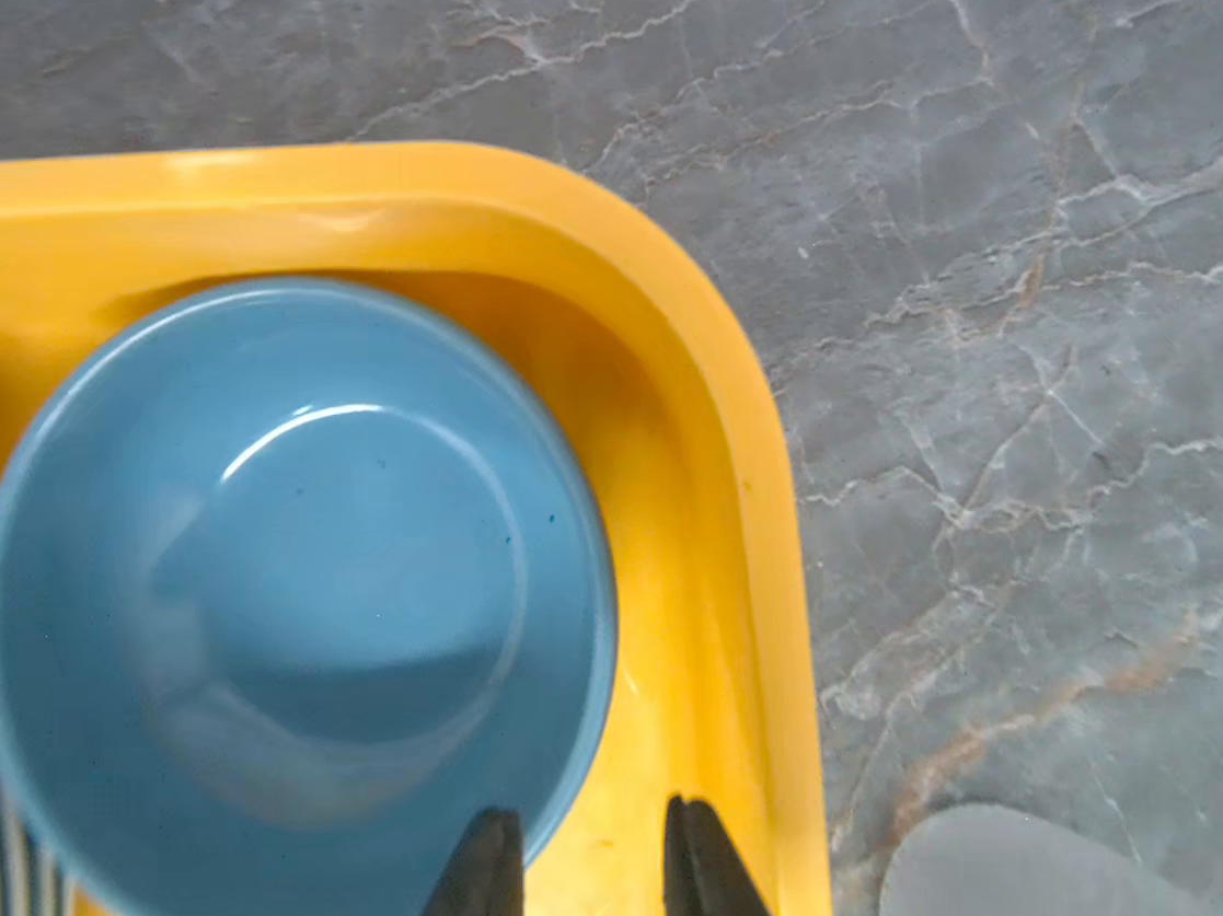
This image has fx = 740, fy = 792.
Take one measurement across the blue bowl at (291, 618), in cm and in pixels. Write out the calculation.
Actual size ≈ 11.4 cm
Edge pixels: (21, 811), (561, 432)
Apparent size = √((561 - 21)² + (811 - 432)²) = 660 px
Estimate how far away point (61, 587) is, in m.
0.140
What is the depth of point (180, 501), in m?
0.153
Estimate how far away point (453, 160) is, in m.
0.104
